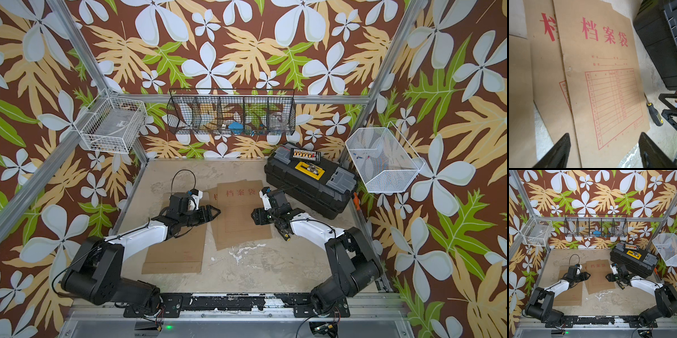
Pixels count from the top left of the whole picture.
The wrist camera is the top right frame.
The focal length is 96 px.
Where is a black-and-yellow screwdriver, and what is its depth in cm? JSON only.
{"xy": [654, 115], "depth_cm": 33.3}
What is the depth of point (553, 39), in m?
0.148
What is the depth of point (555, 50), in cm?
14.8
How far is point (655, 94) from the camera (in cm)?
40.4
